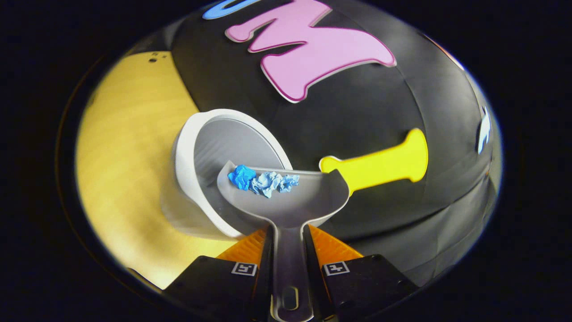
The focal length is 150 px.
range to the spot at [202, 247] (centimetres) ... 25.9
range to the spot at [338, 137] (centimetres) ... 28.6
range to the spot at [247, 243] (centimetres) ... 9.9
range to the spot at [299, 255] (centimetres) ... 9.1
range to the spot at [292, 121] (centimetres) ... 30.4
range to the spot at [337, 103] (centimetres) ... 25.1
